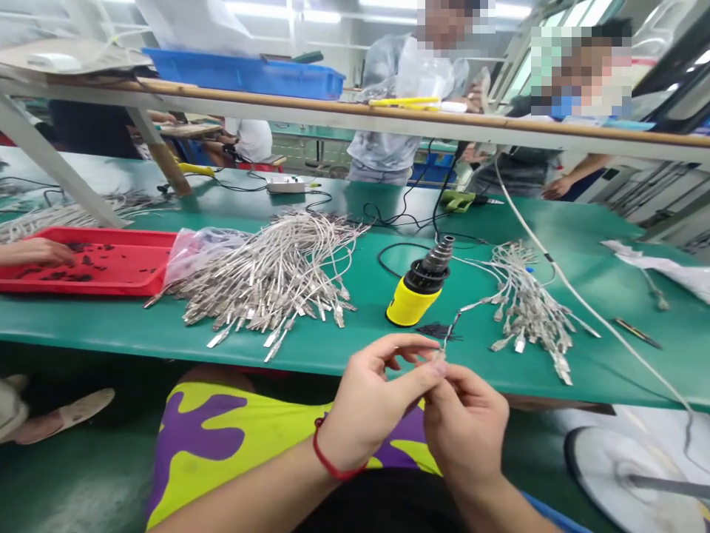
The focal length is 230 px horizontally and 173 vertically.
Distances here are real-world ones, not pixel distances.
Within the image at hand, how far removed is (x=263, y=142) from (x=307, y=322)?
2.062 meters

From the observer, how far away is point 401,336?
23.5 centimetres

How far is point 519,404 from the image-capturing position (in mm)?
1042

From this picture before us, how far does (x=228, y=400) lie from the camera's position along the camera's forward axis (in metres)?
0.458

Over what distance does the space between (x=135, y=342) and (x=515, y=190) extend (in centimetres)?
176.5

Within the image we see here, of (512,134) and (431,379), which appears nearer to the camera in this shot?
(431,379)

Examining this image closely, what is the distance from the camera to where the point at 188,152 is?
87.74 inches

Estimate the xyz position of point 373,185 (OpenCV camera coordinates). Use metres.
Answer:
(0.095, -0.537, 1.167)

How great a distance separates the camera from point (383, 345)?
9.10 inches

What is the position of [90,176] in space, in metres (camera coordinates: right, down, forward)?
(-1.200, -0.540, 1.061)

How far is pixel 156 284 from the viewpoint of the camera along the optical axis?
1.686 feet

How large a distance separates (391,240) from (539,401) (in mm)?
1130

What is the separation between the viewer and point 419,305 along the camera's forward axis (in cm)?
43.0

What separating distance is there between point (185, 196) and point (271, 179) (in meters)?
0.351

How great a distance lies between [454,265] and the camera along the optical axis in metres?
0.729

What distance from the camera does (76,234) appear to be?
2.154 feet

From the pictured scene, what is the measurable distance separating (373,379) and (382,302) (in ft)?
1.200

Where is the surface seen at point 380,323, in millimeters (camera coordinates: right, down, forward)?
(56, 165, 507)

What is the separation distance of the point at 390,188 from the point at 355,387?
3.910ft
